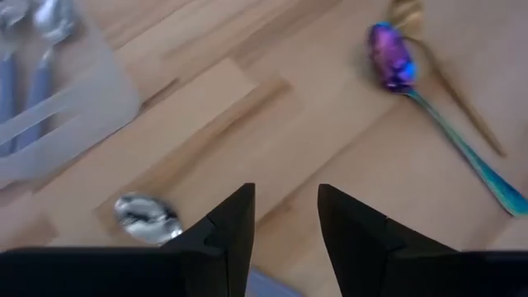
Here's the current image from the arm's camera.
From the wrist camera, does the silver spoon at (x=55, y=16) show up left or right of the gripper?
Left

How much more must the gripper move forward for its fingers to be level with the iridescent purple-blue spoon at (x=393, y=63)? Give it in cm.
14.7 cm

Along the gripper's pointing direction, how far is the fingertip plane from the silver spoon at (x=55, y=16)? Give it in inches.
6.4 in

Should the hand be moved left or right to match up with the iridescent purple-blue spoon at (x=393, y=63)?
Right

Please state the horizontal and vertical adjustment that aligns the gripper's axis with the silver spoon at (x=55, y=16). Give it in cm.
19.5 cm left / 8.8 cm up

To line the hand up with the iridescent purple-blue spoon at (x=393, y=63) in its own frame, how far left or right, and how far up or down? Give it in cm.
10.0 cm right / 4.8 cm up

